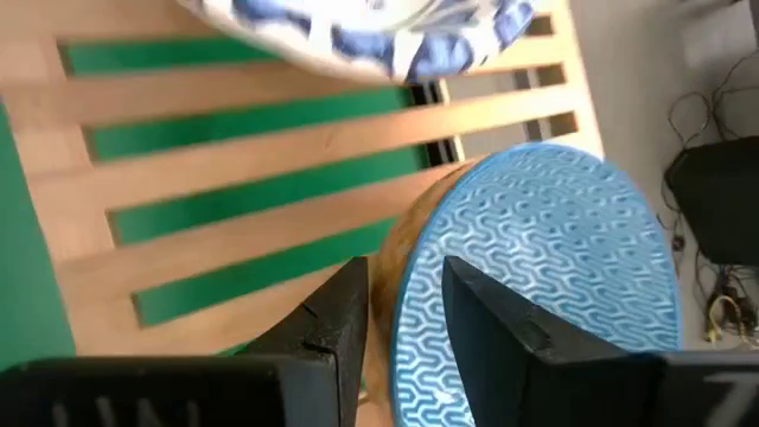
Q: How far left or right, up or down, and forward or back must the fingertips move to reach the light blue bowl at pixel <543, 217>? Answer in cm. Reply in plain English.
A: Along the gripper's own axes, the light blue bowl at pixel <543, 217> is offset from the fingertips by 5.5 cm right, 0.2 cm up and 4.5 cm forward.
